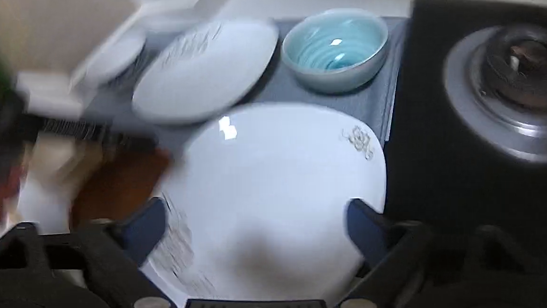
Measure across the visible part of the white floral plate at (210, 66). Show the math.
Real span ≈ 21.6 cm
Edges: (139, 115), (274, 24)
Span in the image = sqrt((274 - 139)^2 + (115 - 24)^2) = 163 px
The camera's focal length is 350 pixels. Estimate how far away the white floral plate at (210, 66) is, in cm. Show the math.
Depth = focal length * real span / span in the image = 350 * 21.6 / 163 = 46.4 cm
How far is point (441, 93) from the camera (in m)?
0.32
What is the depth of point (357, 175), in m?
0.29
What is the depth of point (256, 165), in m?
0.35
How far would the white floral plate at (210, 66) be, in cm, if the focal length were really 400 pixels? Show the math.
Depth = focal length * real span / span in the image = 400 * 21.6 / 163 = 53.0 cm
